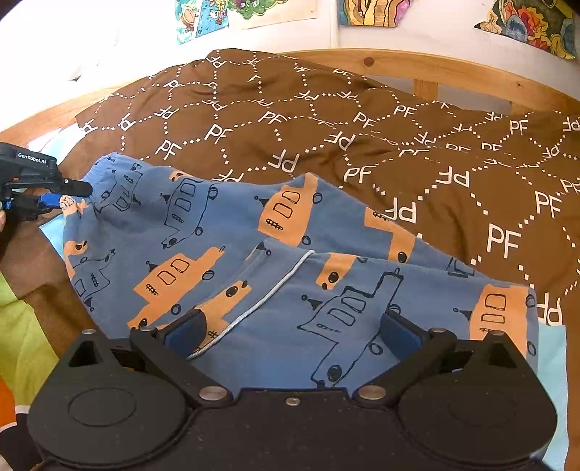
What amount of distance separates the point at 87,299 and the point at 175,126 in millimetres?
265

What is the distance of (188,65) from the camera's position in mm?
377

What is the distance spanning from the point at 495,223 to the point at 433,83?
0.348 meters

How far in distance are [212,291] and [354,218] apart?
125mm

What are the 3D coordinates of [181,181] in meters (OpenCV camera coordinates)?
(-0.116, -0.069, 0.258)

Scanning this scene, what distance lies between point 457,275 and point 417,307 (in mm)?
44

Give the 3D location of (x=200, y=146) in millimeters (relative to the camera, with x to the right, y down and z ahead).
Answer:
(-123, -134, 325)

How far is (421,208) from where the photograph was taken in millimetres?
216

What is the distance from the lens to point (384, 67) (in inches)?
15.90

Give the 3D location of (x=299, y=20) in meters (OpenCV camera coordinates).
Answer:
(0.014, -0.538, 0.469)

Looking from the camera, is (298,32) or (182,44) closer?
(298,32)

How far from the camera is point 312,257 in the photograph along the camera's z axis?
197 mm

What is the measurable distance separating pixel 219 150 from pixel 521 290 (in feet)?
1.155

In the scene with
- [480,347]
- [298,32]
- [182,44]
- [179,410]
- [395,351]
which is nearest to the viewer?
[179,410]

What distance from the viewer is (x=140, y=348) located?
0.237ft

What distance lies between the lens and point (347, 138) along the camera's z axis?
0.308 metres

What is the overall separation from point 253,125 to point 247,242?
0.189 meters

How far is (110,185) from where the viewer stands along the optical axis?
0.843 ft

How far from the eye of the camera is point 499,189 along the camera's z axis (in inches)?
7.59

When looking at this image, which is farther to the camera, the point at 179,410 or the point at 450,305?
the point at 450,305

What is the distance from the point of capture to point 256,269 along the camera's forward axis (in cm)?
19.4

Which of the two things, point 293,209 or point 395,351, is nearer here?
point 395,351

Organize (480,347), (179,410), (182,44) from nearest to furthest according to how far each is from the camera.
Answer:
(179,410) → (480,347) → (182,44)
